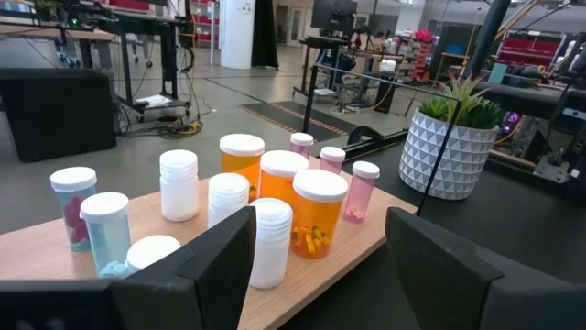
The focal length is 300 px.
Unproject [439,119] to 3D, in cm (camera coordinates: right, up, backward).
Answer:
(23.8, 7.9, -48.6)

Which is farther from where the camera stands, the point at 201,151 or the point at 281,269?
the point at 201,151

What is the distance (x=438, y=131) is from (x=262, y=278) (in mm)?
377

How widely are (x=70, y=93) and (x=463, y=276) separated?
253.3 centimetres

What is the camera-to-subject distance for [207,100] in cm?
311.4

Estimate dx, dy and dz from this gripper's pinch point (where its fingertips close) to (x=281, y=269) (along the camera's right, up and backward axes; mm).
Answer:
(-21, -57, -112)

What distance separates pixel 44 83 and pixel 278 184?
2.316m

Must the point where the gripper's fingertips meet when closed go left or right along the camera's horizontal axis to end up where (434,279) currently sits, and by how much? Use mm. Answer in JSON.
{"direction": "right", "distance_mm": 26}

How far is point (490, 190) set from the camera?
0.420m

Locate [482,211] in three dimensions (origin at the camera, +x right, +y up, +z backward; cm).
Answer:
(23.8, -5.6, -37.6)

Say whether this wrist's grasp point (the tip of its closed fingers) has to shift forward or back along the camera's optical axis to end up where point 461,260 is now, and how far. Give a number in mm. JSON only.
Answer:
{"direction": "back", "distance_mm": 44}

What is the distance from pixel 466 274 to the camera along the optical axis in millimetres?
64

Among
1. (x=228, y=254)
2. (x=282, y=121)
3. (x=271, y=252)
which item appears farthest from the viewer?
(x=282, y=121)

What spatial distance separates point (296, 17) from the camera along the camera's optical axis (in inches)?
181.00

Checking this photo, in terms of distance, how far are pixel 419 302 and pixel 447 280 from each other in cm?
1.7

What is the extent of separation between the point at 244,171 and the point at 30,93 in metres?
2.266

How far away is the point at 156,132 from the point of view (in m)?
2.487

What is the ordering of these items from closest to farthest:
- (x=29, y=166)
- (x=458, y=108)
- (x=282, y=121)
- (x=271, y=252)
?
1. (x=271, y=252)
2. (x=458, y=108)
3. (x=29, y=166)
4. (x=282, y=121)

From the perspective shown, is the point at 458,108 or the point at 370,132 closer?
the point at 458,108

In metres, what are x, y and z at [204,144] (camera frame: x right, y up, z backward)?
(-0.708, 0.181, -2.307)

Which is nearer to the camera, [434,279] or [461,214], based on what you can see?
[434,279]

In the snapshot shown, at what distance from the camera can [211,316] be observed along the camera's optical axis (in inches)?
2.55

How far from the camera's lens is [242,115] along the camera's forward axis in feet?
9.517

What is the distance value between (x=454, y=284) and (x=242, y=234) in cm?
5.5

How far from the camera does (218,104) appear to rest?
3028mm

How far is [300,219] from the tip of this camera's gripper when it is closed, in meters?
0.149

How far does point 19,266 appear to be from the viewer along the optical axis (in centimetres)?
20.6
